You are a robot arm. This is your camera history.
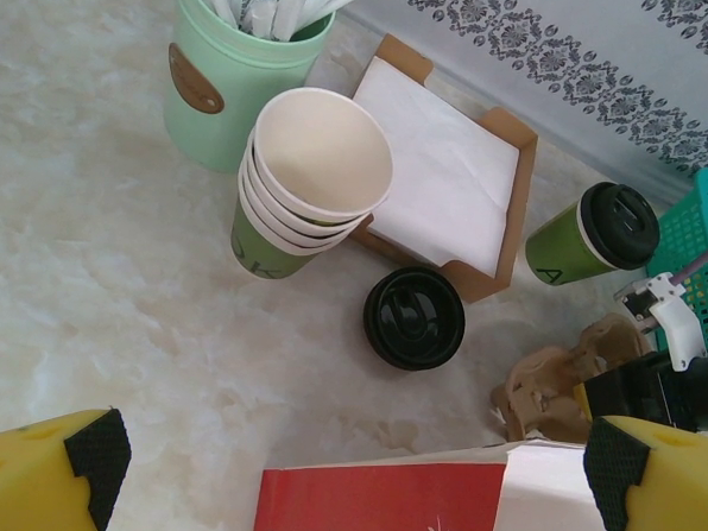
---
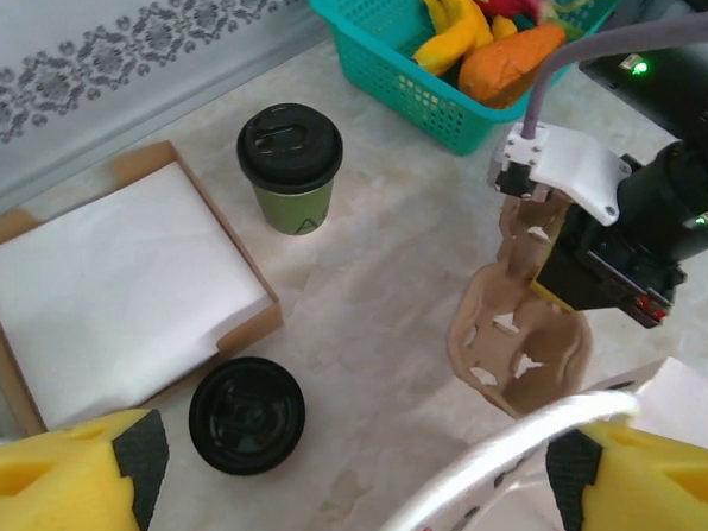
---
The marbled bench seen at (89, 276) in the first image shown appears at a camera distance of 34.5 centimetres.
